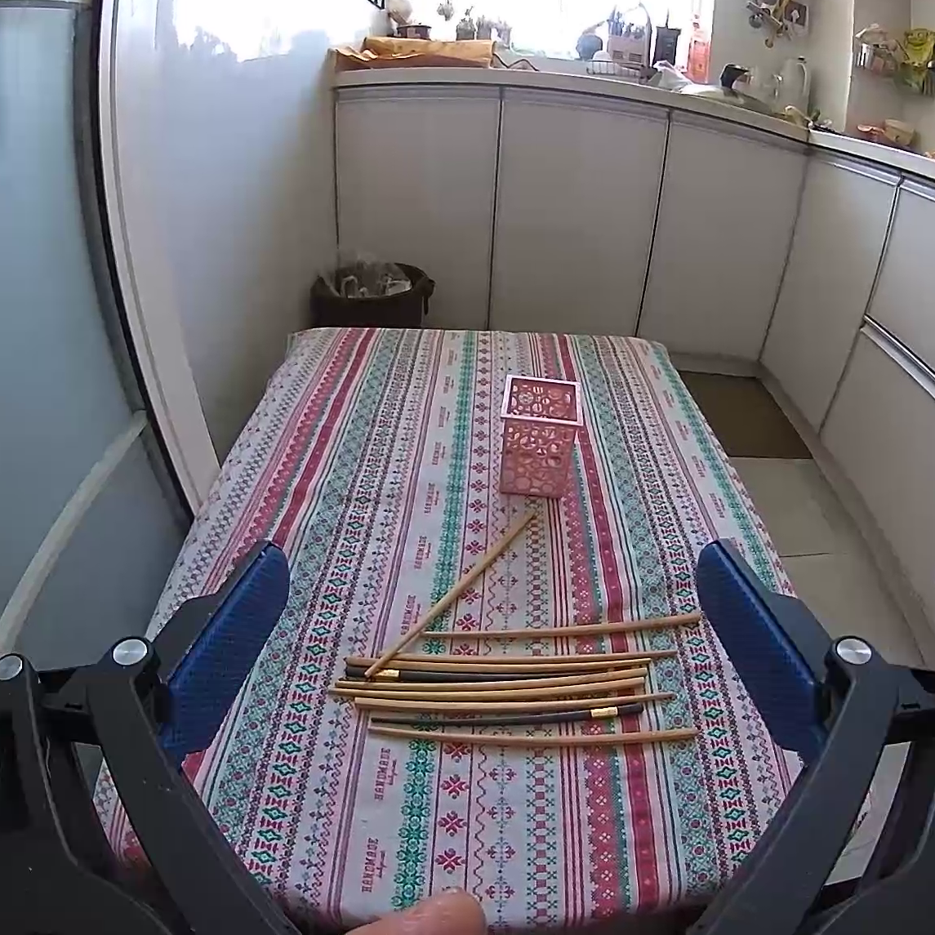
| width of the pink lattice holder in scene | 7 cm |
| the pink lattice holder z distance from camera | 47 cm |
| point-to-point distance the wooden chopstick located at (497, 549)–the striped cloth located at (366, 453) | 20 cm |
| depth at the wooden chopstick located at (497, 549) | 45 cm |
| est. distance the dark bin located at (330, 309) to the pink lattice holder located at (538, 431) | 73 cm |
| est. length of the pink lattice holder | 12 cm |
